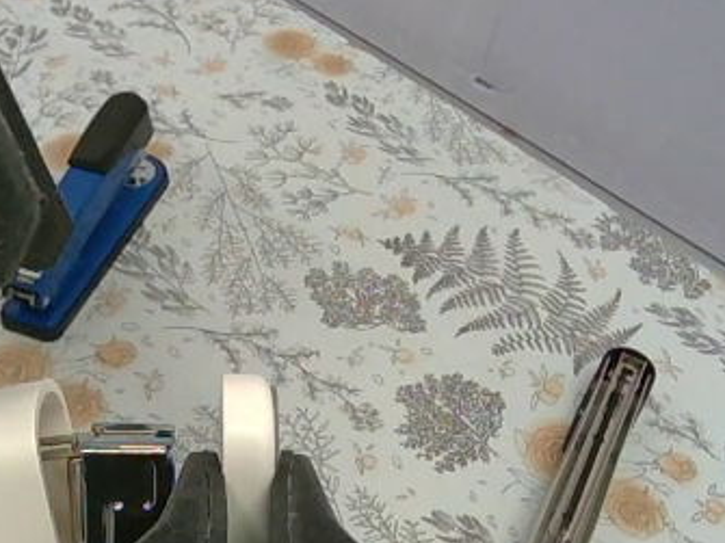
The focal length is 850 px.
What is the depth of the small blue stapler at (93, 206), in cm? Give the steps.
Real size ≈ 14.9 cm
Edges: (11, 330), (150, 122)
Size in the image = √((150 - 11)² + (330 - 122)²) = 250 px
Distance from the camera = focal length × real size / size in the image = 850 × 14.9 / 250 = 50.7 cm
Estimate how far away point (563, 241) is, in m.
0.53
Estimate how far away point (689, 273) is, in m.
0.51
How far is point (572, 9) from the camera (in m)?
0.54
